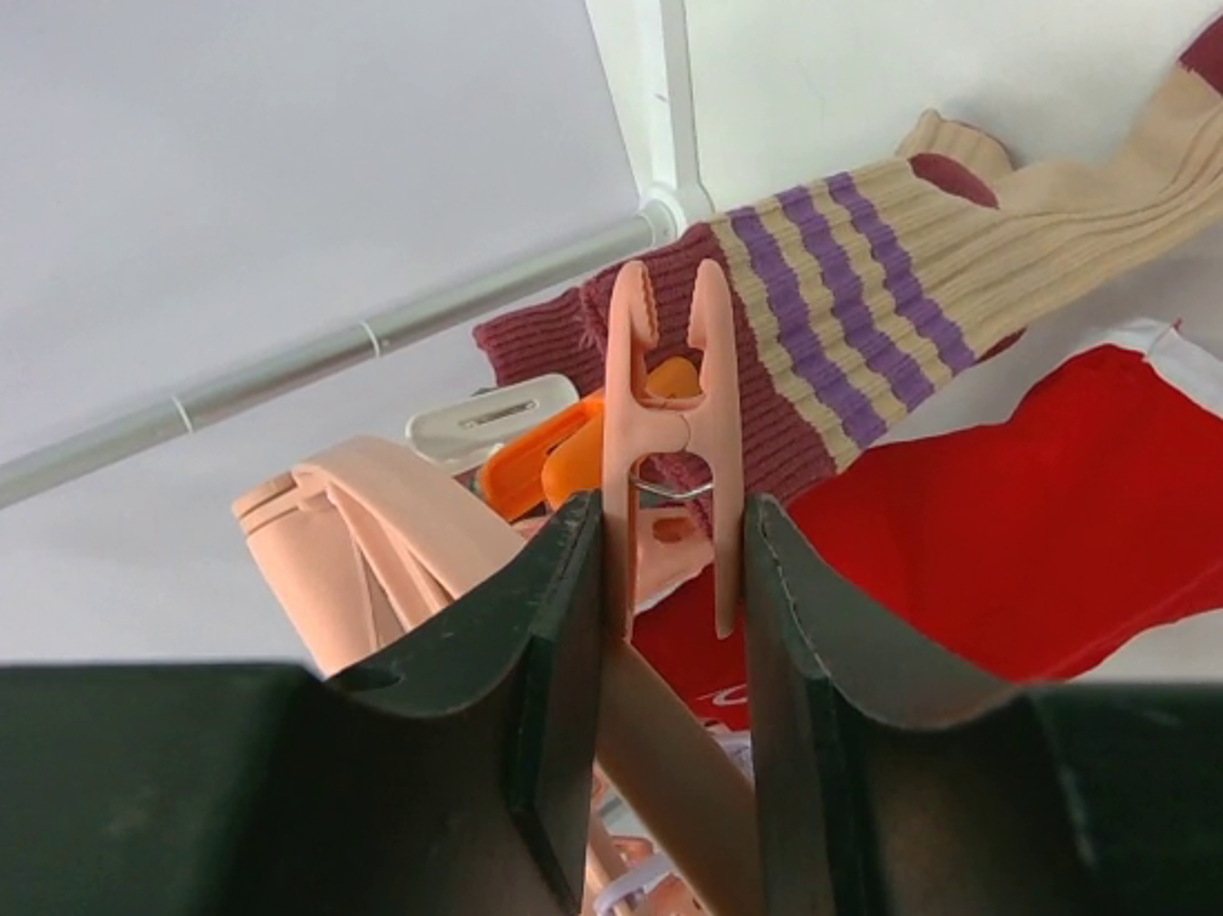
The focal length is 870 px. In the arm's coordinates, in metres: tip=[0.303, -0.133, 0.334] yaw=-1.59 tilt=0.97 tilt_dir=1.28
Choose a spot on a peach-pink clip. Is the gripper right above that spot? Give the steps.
Peach-pink clip: pixel (716, 426)
Spot straight below the gripper: right of the picture
Offset right in the picture ~ 0.008 m (measured in the arm's xy plane; from this camera angle, the point appears left of the landing spot)
Offset up in the picture ~ 0.024 m
Picture right, in the arm's axes = (cos(yaw), sin(yaw)) = (cos(-1.59), sin(-1.59)) = (-0.019, -1.000)
Picture up, in the arm's axes = (-sin(yaw), cos(yaw)) = (1.000, -0.019)
Move = offset right * picture right + offset up * picture up = 0.008 * (-0.019, -1.000) + 0.024 * (1.000, -0.019) = (0.024, -0.008) m
New position = tip + move = (0.303, -0.133) + (0.024, -0.008) = (0.327, -0.141) m
Length of the move = sqrt(0.024**2 + (-0.008)**2) = 0.025 m
Lined up (within 0.02 m)? 0.025 >= 0.02, so no
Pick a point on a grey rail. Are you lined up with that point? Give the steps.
Grey rail: pixel (279, 379)
Spot straight below the gripper: right of the picture
Offset right in the picture ~ -0.366 m
Offset up in the picture ~ -0.174 m
Picture right, in the arm's axes = (cos(yaw), sin(yaw)) = (cos(-1.59), sin(-1.59)) = (-0.019, -1.000)
Picture up, in the arm's axes = (-sin(yaw), cos(yaw)) = (1.000, -0.019)
Move = offset right * picture right + offset up * picture up = -0.366 * (-0.019, -1.000) + (-0.174) * (1.000, -0.019) = (-0.167, 0.369) m
New position = tip + move = (0.303, -0.133) + (-0.167, 0.369) = (0.136, 0.236) m
Length of the move = sqrt((-0.167)**2 + 0.369**2) = 0.405 m
Lined up (within 0.02 m)? 0.405 >= 0.02, so no
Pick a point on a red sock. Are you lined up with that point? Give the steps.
Red sock: pixel (1016, 515)
Spot straight below the gripper: right of the picture
Offset right in the picture ~ -0.009 m
Offset up in the picture ~ -0.082 m
Picture right, in the arm's axes = (cos(yaw), sin(yaw)) = (cos(-1.59), sin(-1.59)) = (-0.019, -1.000)
Picture up, in the arm's axes = (-sin(yaw), cos(yaw)) = (1.000, -0.019)
Move = offset right * picture right + offset up * picture up = -0.009 * (-0.019, -1.000) + (-0.082) * (1.000, -0.019) = (-0.082, 0.011) m
New position = tip + move = (0.303, -0.133) + (-0.082, 0.011) = (0.221, -0.122) m
Length of the move = sqrt((-0.082)**2 + 0.011**2) = 0.083 m
Lined up (within 0.02 m)? 0.083 >= 0.02, so no
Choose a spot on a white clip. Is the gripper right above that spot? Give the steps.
White clip: pixel (480, 415)
Spot straight below the gripper: right of the picture
Offset right in the picture ~ -0.101 m
Offset up in the picture ~ -0.043 m
Picture right, in the arm's axes = (cos(yaw), sin(yaw)) = (cos(-1.59), sin(-1.59)) = (-0.019, -1.000)
Picture up, in the arm's axes = (-sin(yaw), cos(yaw)) = (1.000, -0.019)
Move = offset right * picture right + offset up * picture up = -0.101 * (-0.019, -1.000) + (-0.043) * (1.000, -0.019) = (-0.041, 0.102) m
New position = tip + move = (0.303, -0.133) + (-0.041, 0.102) = (0.262, -0.031) m
Length of the move = sqrt((-0.041)**2 + 0.102**2) = 0.110 m
Lined up (within 0.02 m)? 0.110 >= 0.02, so no
